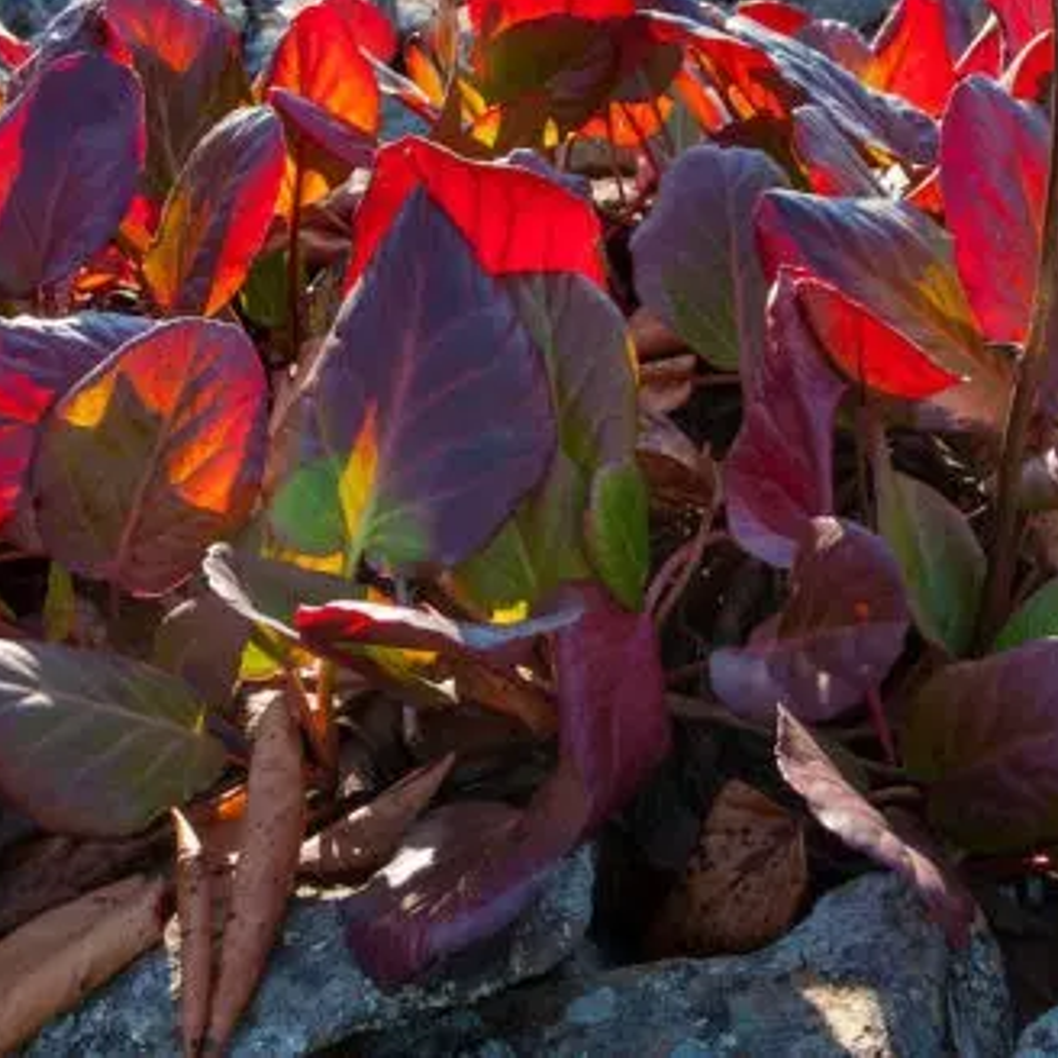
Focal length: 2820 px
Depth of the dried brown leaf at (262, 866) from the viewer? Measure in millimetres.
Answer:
about 904 mm
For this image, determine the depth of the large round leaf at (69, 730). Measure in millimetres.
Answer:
about 886 mm
